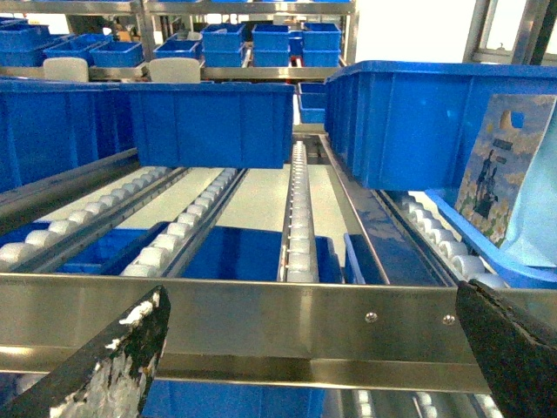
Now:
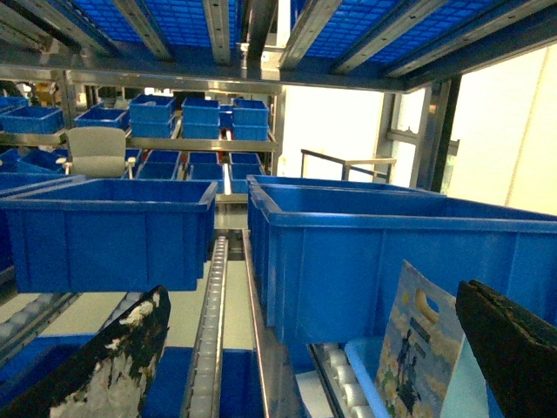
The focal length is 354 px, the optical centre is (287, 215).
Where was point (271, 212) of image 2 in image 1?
[361, 62]
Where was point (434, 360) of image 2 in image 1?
[515, 159]
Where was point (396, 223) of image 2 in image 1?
[484, 70]
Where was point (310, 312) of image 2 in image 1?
[394, 159]
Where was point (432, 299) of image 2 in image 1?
[518, 111]
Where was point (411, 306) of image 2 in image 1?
[495, 131]
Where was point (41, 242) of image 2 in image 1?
[156, 121]
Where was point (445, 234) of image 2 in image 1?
[535, 85]
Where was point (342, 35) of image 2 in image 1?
out of view
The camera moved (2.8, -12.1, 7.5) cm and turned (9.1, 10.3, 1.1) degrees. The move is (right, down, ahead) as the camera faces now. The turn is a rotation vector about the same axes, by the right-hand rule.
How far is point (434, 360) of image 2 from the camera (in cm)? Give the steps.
Same point in image 1: (515, 159)
Lens distortion: small
Without the rotation = (515, 159) rotated by (-9.1, -10.3, -1.1) degrees = (431, 215)
Shift in y = 215 - 360 = -145 px
Pixels from centre = 215 - 215 = 0 px
Depth = (focal length * move down - pixels from centre * move ahead) / shift = (354 * (-12.1) - 0 * 7.5) / (-145) = (-4283.4 - 0) / (-145) = -4283.4 / (-145) = 29.5 cm
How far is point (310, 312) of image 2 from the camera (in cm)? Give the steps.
Same point in image 1: (394, 159)
Lens distortion: small
Without the rotation = (394, 159) rotated by (-9.1, -10.3, -1.1) degrees = (326, 215)
Shift in y = 215 - 312 = -97 px
Pixels from centre = 215 - 215 = 0 px
Depth = (focal length * move down - pixels from centre * move ahead) / shift = (354 * (-12.1) - 0 * 7.5) / (-97) = (-4283.4 - 0) / (-97) = -4283.4 / (-97) = 44.2 cm
